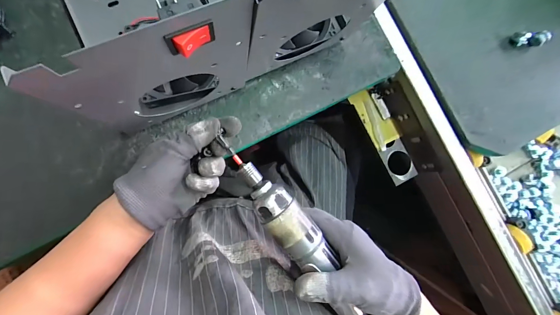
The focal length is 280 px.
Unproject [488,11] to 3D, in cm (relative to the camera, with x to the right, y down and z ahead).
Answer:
(30.5, -21.5, 42.4)

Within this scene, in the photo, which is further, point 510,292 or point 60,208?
point 510,292

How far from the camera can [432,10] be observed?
432 millimetres

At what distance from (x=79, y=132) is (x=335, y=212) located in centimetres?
40.2

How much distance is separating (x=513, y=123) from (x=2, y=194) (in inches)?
25.38

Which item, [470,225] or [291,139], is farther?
[291,139]

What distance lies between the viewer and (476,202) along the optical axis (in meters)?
0.392

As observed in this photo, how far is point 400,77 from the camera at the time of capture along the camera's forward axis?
0.407 metres

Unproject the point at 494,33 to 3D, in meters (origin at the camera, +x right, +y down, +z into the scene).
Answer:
(0.306, -0.178, 0.415)

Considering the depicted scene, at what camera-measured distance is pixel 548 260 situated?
0.475 meters

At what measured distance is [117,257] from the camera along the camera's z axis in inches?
10.36

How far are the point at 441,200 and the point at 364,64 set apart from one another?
9.93 inches

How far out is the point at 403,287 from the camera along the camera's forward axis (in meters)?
0.268

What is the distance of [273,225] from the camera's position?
26.1cm

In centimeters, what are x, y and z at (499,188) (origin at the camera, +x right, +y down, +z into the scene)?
(35.5, 4.9, 47.5)

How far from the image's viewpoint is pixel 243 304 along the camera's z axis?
0.694 ft

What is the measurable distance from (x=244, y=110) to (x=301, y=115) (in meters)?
0.075

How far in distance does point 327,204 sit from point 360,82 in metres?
0.222

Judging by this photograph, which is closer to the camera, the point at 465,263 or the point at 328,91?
the point at 328,91

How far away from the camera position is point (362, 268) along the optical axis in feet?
0.844

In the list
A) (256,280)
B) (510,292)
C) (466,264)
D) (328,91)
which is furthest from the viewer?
(466,264)

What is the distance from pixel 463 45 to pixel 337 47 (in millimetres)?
195

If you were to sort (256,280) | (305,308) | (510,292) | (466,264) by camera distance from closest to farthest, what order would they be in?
(305,308) < (256,280) < (510,292) < (466,264)
